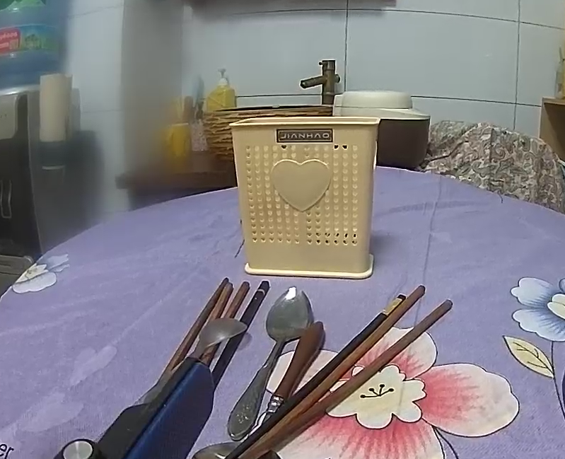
Measure how far point (x=130, y=412) and point (x=338, y=194) are from each other. Measure in mm. Answer in JSON.

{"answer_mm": 338}

I want to know how far point (x=338, y=194) is from the camera. Measure in mm. Answer in JSON.

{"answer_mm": 405}

depth from camera for point (x=312, y=402)
Measure in mm. Answer in JSON.

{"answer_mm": 252}

For this image, determine the depth of point (x=488, y=373). Measure in mm. Answer in JSON.

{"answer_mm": 261}

